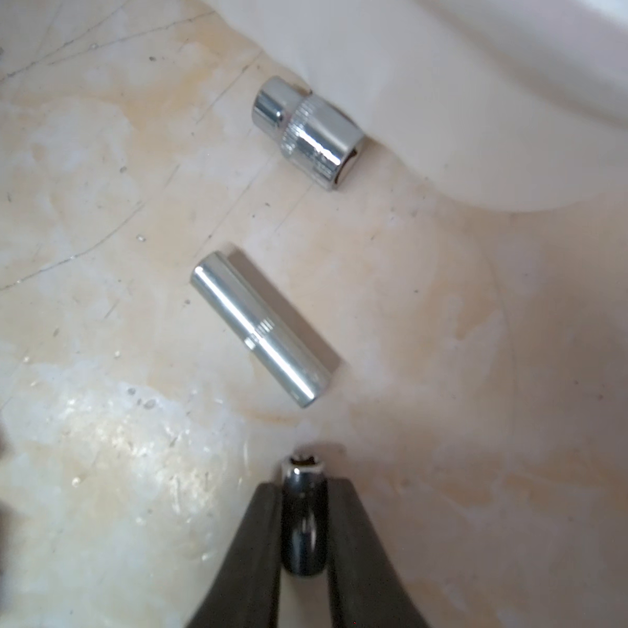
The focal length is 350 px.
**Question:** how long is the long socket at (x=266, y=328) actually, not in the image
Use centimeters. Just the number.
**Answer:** 4.7

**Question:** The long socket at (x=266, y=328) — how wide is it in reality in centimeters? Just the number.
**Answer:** 1.1

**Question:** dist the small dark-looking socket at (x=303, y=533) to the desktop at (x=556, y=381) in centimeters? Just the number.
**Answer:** 8.1

